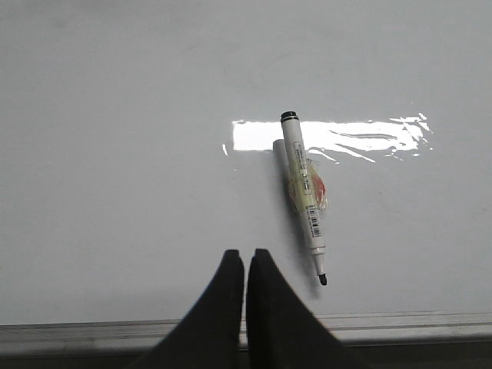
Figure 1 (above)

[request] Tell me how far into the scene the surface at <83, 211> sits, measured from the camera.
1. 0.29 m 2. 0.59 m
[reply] 1.
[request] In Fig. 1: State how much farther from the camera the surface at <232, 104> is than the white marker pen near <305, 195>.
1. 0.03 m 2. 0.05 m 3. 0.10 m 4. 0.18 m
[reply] 2.
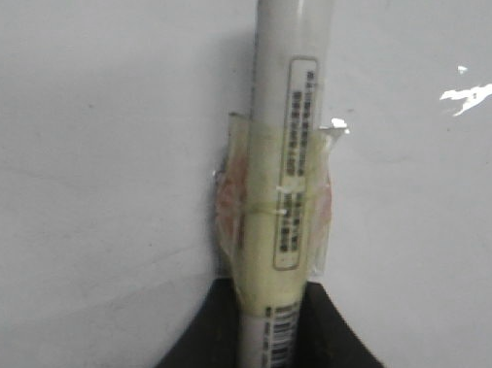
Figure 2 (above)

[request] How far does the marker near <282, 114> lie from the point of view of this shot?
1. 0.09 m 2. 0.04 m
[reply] 1.
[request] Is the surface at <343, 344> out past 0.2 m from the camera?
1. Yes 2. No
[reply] 2.
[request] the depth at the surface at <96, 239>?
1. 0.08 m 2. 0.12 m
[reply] 2.
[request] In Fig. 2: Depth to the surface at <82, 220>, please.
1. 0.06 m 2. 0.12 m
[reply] 2.
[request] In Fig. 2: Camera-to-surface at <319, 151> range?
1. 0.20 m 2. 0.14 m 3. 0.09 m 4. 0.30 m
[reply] 3.
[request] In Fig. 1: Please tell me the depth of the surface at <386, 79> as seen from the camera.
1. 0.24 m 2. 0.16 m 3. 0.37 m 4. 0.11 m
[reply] 3.
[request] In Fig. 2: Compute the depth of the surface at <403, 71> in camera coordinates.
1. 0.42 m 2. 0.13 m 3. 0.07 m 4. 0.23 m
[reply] 2.
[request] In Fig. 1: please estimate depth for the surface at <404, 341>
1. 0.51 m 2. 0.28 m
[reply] 2.
